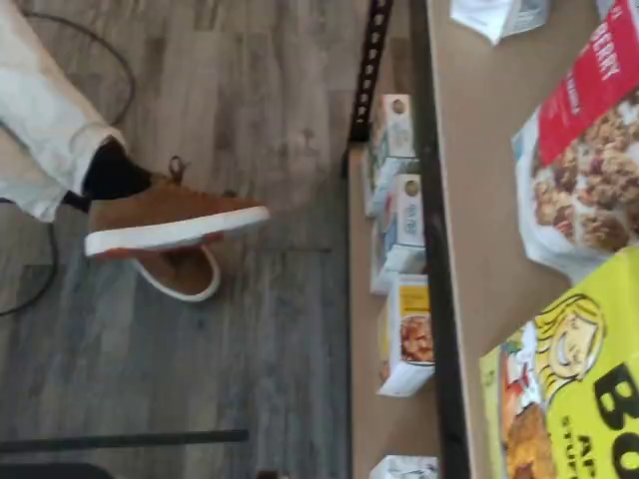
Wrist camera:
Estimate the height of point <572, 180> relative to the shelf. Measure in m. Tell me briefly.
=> Relative to the shelf, the height of point <572, 180> is 0.064 meters.
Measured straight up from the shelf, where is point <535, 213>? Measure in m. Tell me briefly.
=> Point <535, 213> is 0.026 meters above the shelf.
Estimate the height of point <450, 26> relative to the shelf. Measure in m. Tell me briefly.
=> Measured up from the shelf, point <450, 26> is at 0.000 meters.
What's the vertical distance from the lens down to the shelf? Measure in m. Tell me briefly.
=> The lens's height over the shelf is 0.347 meters.
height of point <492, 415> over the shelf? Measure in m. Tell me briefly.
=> Point <492, 415> is 0.018 meters above the shelf.
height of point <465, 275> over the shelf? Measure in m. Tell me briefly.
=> Measured up from the shelf, point <465, 275> is at 0.000 meters.
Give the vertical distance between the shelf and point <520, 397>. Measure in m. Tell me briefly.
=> Relative to the shelf, the height of point <520, 397> is 0.056 meters.
